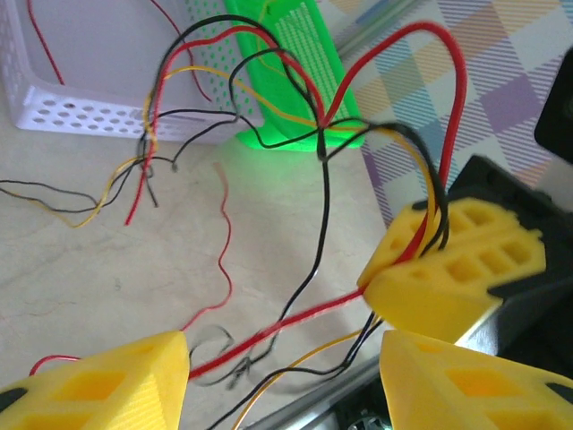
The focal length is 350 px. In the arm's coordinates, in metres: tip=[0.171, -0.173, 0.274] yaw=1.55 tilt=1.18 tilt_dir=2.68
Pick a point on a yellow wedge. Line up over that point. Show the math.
Yellow wedge: pixel (394, 269)
Where the gripper would land: (21, 396)
Gap right in the image ≈ 0.035 m
Gap up in the image ≈ 0.028 m
Image right, in the arm's axes = (cos(yaw), sin(yaw)) = (cos(1.55), sin(1.55)) = (0.021, 1.000)
Image up, in the arm's axes = (-sin(yaw), cos(yaw)) = (-1.000, 0.021)
Move = gap right × image right + gap up × image up = 0.035 × (0.021, 1.000) + 0.028 × (-1.000, 0.021) = (-0.027, 0.036) m
Goal = tip + move = (0.171, -0.173) + (-0.027, 0.036) = (0.144, -0.137) m
Distance to move = √((-0.027)² + 0.036²) = 0.045 m
Lined up already (within 0.02 m)? 0.045 ≥ 0.02, so no
